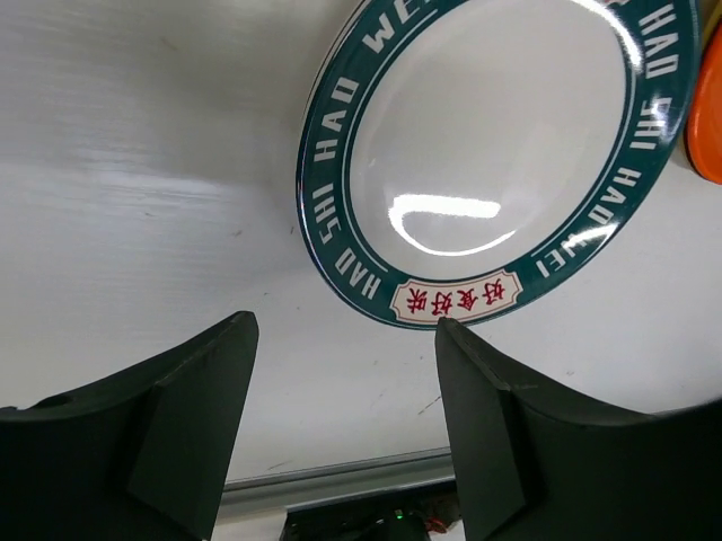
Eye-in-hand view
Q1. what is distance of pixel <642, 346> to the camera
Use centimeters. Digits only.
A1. 37.5

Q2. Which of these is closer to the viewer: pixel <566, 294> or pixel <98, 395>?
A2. pixel <98, 395>

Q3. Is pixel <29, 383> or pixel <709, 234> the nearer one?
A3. pixel <29, 383>

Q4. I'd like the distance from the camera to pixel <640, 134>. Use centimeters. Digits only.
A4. 20.6

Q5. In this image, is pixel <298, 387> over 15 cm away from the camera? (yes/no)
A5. Yes

